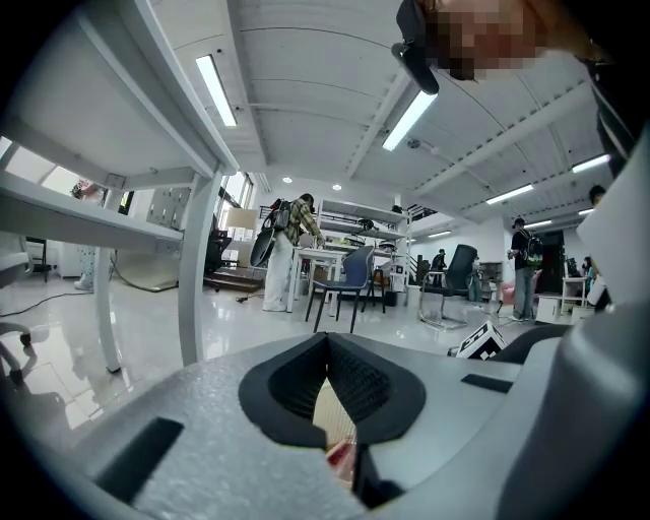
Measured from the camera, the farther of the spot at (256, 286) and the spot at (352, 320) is the spot at (256, 286).
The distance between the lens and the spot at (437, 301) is 9.0ft.
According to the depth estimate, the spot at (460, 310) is 7.8ft from the camera.
